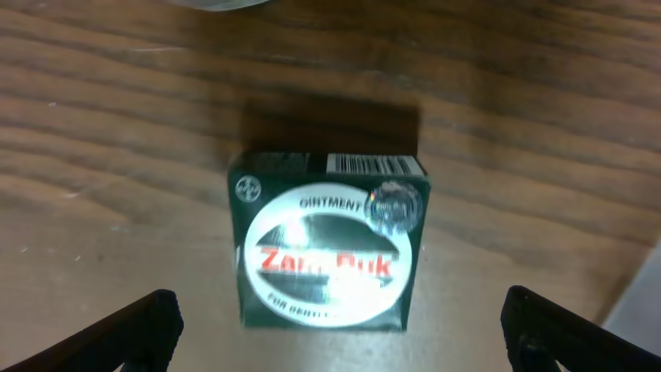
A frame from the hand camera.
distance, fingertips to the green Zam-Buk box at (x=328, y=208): 2.8 cm.
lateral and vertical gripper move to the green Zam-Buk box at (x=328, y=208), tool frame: 0.1 cm to the left, 2.1 cm up.
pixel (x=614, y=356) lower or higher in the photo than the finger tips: Lower.
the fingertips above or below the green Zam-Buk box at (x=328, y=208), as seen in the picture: Below.
